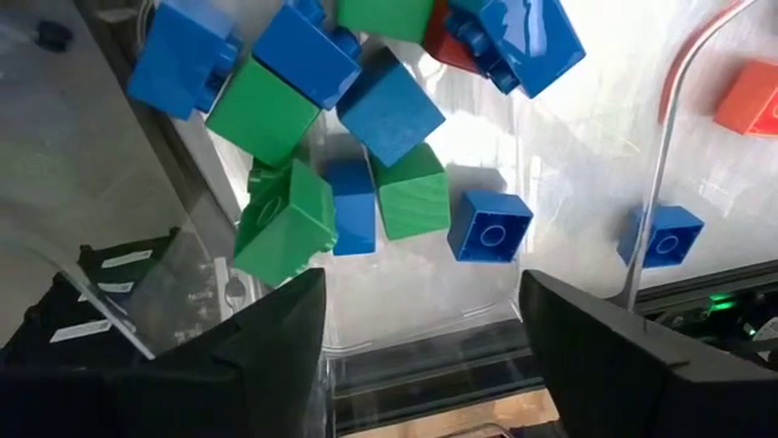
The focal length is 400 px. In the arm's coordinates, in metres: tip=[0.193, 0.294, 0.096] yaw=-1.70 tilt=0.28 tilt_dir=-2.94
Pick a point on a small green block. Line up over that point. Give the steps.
Small green block: at (411, 183)
Going straight down, the gripper lands at: (399, 171)
Error right in the picture ≈ 0.005 m
Error up in the picture ≈ -0.005 m
Picture right, in the arm's axes = (cos(yaw), sin(yaw)) = (cos(-1.70), sin(-1.70)) = (-0.129, -0.992)
Picture up, in the arm's axes = (-sin(yaw), cos(yaw)) = (0.992, -0.129)
Move = error right · picture right + error up · picture up = 0.005 · (-0.129, -0.992) + (-0.005) · (0.992, -0.129) = (-0.006, -0.004) m
Goal = tip + move = (0.193, 0.294) + (-0.006, -0.004) = (0.187, 0.290) m
Distance to move = √((-0.006)² + (-0.004)²) = 0.007 m
Lined up before the move (within 0.02 m)? 0.007 < 0.02, so yes
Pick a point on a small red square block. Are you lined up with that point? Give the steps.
Small red square block: at (747, 114)
Going straight down, the gripper lands at: (399, 171)
Error right in the picture ≈ 0.177 m
Error up in the picture ≈ 0.007 m
Picture right, in the arm's axes = (cos(yaw), sin(yaw)) = (cos(-1.70), sin(-1.70)) = (-0.129, -0.992)
Picture up, in the arm's axes = (-sin(yaw), cos(yaw)) = (0.992, -0.129)
Move = error right · picture right + error up · picture up = 0.177 · (-0.129, -0.992) + 0.007 · (0.992, -0.129) = (-0.016, -0.176) m
Goal = tip + move = (0.193, 0.294) + (-0.016, -0.176) = (0.177, 0.118) m
Distance to move = √((-0.016)² + (-0.176)²) = 0.177 m
Lined up (within 0.02 m)? 0.177 ≥ 0.02, so no
